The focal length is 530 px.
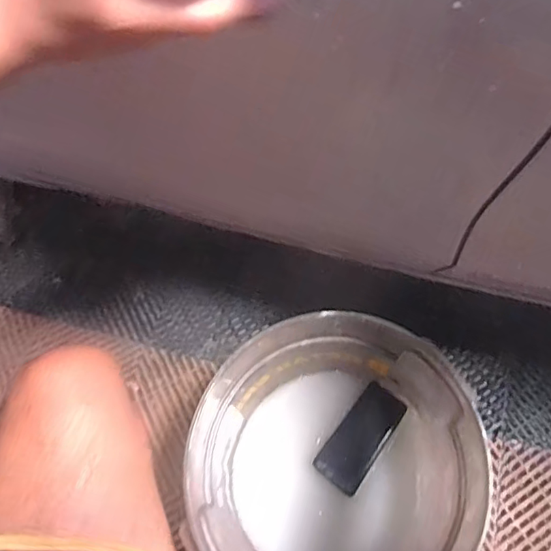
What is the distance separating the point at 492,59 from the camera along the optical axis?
32.2cm

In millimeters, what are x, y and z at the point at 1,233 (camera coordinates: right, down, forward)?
(-510, -83, 1022)

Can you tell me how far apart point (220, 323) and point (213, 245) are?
14.7 cm

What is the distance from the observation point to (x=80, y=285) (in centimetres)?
98.5

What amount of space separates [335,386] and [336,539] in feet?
0.624

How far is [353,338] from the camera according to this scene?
2.171 ft

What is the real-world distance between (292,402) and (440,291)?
357 mm

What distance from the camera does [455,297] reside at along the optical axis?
36.67 inches

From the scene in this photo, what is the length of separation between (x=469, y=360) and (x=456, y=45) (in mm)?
680

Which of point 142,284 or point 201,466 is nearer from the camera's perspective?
point 201,466

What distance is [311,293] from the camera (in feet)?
3.271

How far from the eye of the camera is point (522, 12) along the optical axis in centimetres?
28.8

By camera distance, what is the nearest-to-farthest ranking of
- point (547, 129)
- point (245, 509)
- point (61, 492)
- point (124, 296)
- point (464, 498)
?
point (547, 129) → point (61, 492) → point (464, 498) → point (245, 509) → point (124, 296)

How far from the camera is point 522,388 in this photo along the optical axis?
2.797 ft

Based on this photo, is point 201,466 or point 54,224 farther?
point 54,224

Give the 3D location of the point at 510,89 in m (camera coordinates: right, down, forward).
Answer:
(0.159, -0.126, 0.340)

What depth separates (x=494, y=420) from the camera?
834 millimetres

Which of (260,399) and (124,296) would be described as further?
(124,296)

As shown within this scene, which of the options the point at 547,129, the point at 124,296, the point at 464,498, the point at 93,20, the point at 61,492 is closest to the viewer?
the point at 93,20

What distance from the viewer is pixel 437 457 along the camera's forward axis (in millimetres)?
704

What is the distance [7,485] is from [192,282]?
498 mm

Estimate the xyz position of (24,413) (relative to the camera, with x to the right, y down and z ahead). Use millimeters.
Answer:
(-247, 134, 556)

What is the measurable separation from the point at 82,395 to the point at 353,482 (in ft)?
1.190
